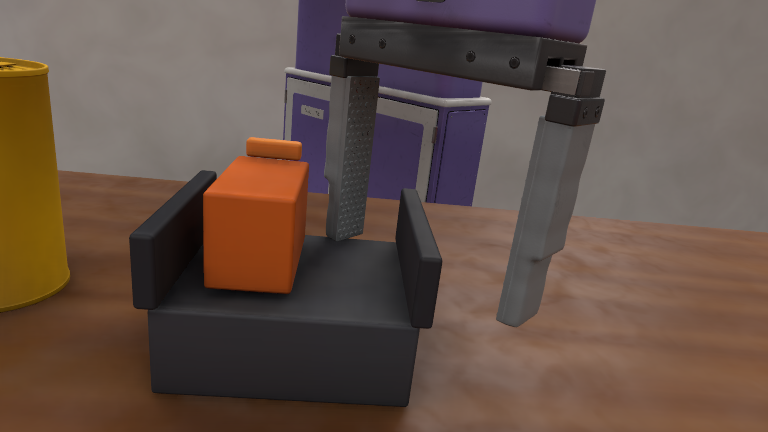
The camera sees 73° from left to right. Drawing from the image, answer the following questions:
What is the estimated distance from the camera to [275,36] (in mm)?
2983

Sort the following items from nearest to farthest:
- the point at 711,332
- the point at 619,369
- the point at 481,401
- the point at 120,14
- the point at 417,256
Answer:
the point at 417,256
the point at 481,401
the point at 619,369
the point at 711,332
the point at 120,14

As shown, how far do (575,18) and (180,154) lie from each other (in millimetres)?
3270

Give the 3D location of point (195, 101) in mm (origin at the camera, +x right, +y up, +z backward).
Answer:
(-1118, 679, -3084)

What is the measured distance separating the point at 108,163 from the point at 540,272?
3.446 meters

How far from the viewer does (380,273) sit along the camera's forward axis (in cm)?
28.1

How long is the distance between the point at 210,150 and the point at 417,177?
2425 millimetres

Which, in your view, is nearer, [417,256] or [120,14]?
[417,256]

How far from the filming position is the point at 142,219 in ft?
1.418

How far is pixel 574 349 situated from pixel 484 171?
306.9 centimetres

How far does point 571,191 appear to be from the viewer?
0.228 meters

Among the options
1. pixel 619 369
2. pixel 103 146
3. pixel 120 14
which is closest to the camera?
pixel 619 369

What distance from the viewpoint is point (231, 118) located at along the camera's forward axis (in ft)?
10.261

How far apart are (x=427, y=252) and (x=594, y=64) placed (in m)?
3.286

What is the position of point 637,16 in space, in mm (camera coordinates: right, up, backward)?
(1483, 1167, -3041)

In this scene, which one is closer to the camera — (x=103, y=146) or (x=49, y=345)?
(x=49, y=345)

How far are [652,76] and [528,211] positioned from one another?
343.8cm

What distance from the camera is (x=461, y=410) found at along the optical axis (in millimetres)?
252

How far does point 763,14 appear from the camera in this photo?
3071 millimetres

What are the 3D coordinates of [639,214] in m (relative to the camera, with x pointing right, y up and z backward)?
(1.705, 0.010, -3.469)

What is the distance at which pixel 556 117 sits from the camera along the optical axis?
20.9cm

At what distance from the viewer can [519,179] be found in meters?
3.346

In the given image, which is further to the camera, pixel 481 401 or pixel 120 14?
pixel 120 14
